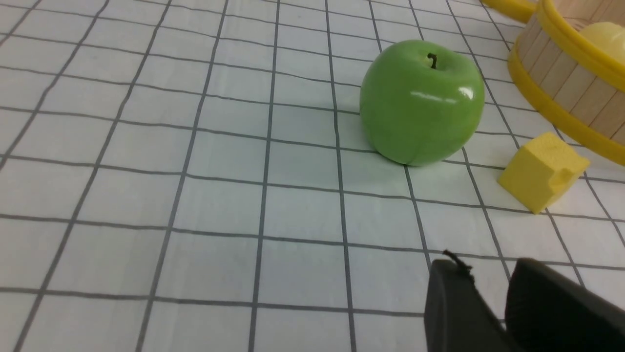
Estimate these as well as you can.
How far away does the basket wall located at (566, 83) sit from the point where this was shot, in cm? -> 36 cm.
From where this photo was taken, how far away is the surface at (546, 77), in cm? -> 38 cm.
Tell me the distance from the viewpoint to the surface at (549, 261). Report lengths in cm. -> 27 cm.
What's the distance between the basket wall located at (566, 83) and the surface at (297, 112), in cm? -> 22 cm.
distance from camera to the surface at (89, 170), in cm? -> 25 cm.
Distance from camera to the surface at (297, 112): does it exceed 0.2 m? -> Yes.
